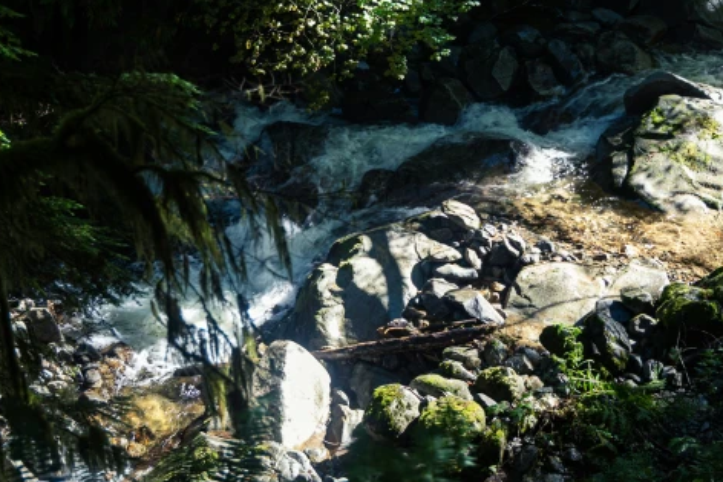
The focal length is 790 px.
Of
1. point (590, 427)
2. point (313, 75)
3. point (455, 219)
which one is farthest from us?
point (313, 75)

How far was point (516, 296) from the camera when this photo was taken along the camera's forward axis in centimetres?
709

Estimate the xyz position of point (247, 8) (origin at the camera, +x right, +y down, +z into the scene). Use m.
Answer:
(-1.36, -2.77, 9.18)

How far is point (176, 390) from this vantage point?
7.16 m

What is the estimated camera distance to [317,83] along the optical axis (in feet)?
32.2

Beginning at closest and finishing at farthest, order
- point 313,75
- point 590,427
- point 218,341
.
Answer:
1. point 218,341
2. point 590,427
3. point 313,75

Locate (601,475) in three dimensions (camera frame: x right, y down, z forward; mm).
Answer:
(1265, 1231, 4272)

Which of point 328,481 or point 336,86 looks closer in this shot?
point 328,481

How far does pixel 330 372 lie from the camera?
6.81 m

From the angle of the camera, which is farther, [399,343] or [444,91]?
[444,91]

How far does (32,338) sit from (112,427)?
3064 mm

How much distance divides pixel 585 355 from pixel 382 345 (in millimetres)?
1682

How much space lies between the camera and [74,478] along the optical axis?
6.14ft

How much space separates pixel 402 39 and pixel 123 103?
25.4 feet

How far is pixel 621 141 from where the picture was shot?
9.41 metres

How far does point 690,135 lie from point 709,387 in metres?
4.63

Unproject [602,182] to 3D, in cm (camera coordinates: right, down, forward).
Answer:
(277, -68, 906)

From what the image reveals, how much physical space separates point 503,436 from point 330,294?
274 centimetres

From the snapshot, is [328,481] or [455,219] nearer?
[328,481]

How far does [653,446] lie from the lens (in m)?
4.87

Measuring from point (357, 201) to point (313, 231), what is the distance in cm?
69

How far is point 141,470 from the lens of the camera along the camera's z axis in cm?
606

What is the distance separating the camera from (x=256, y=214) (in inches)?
87.2
